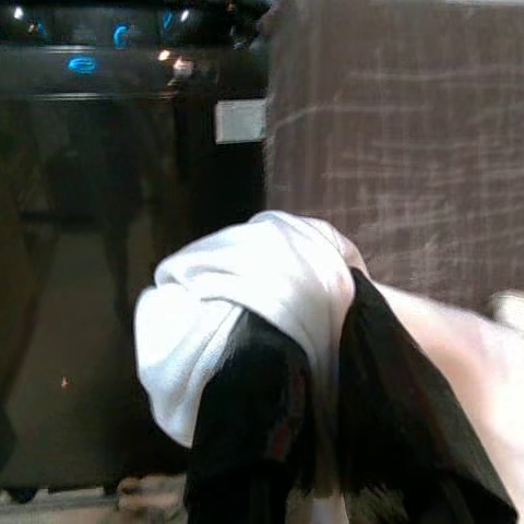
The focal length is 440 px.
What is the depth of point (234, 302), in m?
0.074
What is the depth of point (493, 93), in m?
0.305
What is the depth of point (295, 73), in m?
0.284
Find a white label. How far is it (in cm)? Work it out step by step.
Location: (240, 119)
Opposite edges: (240, 100), (240, 142)
Apparent size = 142 - 100 = 42 px
True size ≈ 4.9 cm
Depth = focal length · true size / apparent size = 440 · 4.9 / 42 = 51.3 cm
